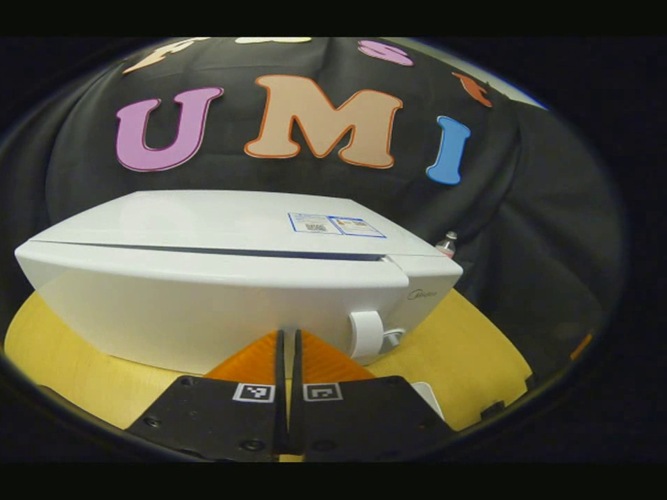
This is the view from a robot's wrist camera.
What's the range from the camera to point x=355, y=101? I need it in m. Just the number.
0.401
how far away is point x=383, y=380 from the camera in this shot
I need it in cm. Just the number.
8.0
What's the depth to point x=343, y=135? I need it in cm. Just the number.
43.7
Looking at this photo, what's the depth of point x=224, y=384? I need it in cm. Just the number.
6.6
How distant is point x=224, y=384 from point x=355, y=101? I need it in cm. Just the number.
56.9
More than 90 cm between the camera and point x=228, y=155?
no
